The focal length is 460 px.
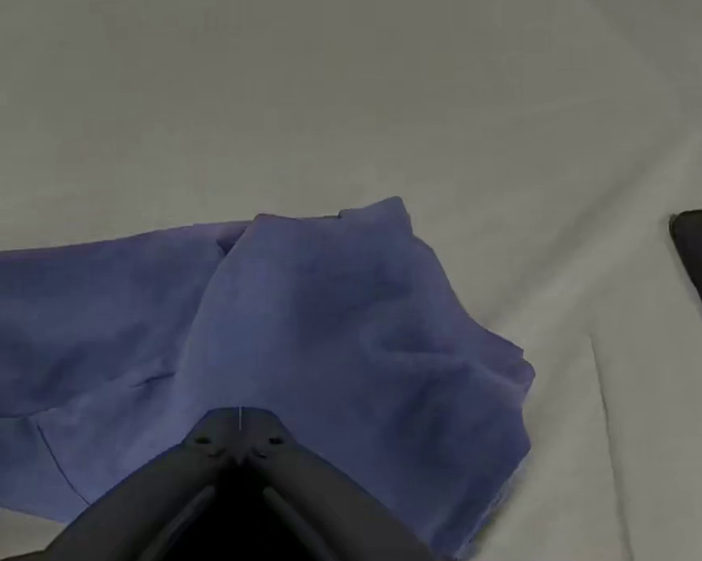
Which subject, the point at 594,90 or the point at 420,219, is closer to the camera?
the point at 420,219

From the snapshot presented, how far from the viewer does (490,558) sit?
0.554 ft

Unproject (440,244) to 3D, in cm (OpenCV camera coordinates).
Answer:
(4.9, -1.9, 25.2)

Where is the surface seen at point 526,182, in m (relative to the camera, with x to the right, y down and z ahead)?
(0.113, -0.058, 0.279)

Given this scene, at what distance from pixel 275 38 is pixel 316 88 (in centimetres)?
9.1

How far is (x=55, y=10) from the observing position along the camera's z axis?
438 millimetres

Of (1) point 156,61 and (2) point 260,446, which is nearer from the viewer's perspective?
(2) point 260,446

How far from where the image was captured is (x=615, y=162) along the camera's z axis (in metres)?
0.290

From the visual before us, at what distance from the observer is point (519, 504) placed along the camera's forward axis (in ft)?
0.594

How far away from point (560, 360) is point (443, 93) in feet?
0.691

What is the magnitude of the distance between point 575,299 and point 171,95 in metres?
0.317

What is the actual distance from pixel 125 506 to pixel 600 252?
26.4 centimetres

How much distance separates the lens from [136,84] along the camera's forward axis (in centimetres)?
33.1

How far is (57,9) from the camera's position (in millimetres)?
441

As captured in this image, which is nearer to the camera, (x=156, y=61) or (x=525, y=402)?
(x=525, y=402)

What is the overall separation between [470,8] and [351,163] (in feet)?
0.878

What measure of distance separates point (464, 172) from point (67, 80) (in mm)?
354

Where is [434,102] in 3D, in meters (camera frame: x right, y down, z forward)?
(0.065, -0.127, 0.320)

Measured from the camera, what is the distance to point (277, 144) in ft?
0.960

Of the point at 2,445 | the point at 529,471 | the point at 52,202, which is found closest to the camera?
the point at 2,445

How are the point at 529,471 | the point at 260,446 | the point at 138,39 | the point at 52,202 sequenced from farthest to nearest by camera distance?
the point at 138,39 → the point at 52,202 → the point at 529,471 → the point at 260,446

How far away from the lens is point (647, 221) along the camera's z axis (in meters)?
0.263

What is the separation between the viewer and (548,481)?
0.610 feet
